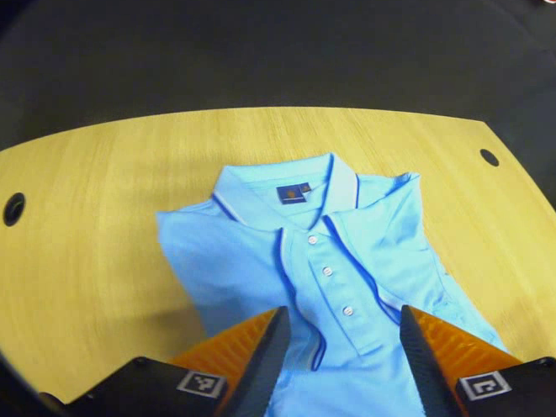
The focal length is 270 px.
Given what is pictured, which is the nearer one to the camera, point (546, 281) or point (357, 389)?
point (357, 389)

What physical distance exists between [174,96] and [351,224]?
0.31m

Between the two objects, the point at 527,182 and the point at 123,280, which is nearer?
the point at 123,280

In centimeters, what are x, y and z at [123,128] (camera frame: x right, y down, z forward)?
(-24.3, -12.9, 34.2)

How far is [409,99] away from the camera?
0.41 m

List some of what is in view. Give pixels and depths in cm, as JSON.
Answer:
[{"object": "shirt", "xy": [331, 287], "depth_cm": 25.3}]

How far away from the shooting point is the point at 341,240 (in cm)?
27.3

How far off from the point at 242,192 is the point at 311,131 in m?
0.17

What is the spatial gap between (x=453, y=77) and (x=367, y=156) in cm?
23.5

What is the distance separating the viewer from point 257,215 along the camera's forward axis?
293mm

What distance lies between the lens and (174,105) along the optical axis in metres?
0.35

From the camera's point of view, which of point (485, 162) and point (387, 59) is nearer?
point (387, 59)

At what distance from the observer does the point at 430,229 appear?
29.7 centimetres

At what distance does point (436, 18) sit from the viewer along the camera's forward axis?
216 millimetres

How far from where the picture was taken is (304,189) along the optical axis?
32.6cm

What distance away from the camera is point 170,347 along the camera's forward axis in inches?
8.20

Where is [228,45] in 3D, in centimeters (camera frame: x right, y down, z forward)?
(-7.3, -21.2, 26.1)

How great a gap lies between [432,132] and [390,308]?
15.51 inches
